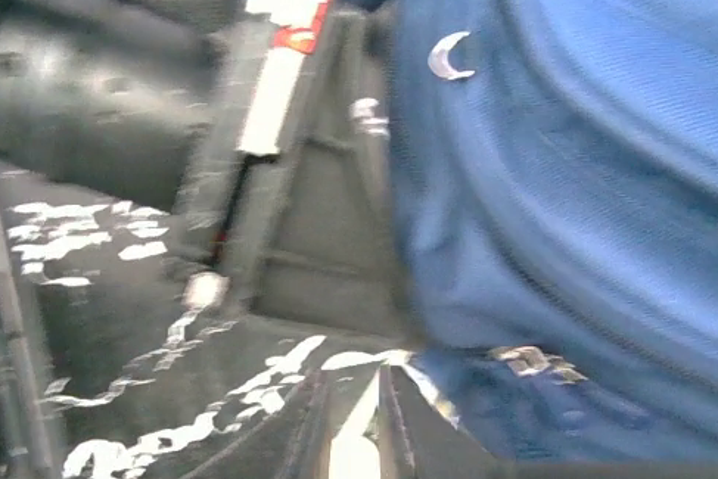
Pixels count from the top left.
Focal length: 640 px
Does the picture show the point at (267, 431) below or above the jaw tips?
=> Below
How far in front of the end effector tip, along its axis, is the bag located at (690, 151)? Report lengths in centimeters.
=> About 3.2 cm
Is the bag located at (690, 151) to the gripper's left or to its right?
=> Right
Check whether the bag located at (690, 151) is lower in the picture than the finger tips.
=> No
